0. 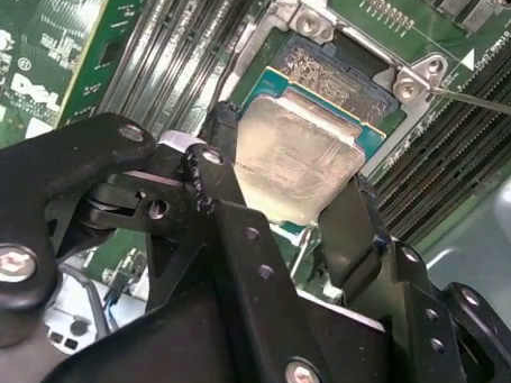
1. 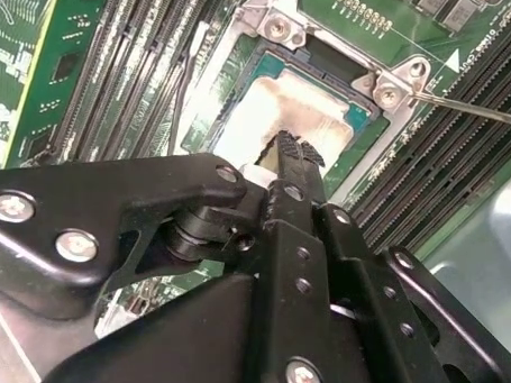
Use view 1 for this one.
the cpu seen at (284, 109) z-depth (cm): 16.2
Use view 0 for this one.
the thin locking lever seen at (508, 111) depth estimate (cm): 13.2
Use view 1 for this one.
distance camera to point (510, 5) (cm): 14.6
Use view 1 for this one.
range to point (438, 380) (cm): 7.6
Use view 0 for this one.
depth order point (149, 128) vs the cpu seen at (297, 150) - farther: point (149, 128)
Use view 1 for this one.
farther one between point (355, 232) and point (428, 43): point (428, 43)
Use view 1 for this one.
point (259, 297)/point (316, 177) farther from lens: point (316, 177)
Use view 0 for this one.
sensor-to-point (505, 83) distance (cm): 17.1
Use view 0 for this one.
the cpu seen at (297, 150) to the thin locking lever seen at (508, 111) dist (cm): 6.4
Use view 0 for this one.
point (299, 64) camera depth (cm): 17.0
